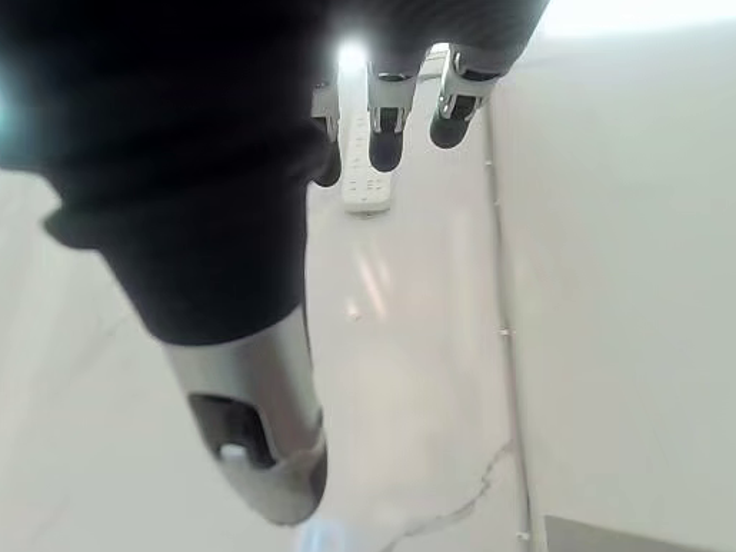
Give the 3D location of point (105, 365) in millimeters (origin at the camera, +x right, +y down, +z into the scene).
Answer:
(-369, 126, 574)

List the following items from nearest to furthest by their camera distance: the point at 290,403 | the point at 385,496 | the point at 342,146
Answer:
the point at 290,403 < the point at 385,496 < the point at 342,146

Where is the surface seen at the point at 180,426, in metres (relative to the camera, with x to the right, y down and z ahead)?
(-0.238, 0.193, 0.527)

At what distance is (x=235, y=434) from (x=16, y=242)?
867 millimetres

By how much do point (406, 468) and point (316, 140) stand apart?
48.2cm

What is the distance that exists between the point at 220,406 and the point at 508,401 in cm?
48.8

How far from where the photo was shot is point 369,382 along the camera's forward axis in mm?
531

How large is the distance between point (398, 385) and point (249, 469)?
469mm

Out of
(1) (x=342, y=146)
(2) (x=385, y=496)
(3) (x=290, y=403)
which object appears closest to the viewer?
(3) (x=290, y=403)

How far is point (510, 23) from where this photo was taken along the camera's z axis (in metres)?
0.092

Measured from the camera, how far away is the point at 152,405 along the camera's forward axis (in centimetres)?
54.1

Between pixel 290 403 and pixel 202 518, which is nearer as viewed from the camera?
pixel 290 403

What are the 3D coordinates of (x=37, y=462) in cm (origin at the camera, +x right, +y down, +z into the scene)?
(-42.8, 24.3, 51.9)

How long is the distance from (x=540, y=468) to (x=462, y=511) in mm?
95

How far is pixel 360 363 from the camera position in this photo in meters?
0.544

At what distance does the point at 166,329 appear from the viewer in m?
0.064

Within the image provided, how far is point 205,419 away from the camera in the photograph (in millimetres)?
71

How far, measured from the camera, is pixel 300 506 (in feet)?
0.266

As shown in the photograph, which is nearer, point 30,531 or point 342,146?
point 30,531

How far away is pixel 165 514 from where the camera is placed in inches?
19.04

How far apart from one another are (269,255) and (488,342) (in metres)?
0.510

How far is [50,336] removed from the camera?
1.982 feet
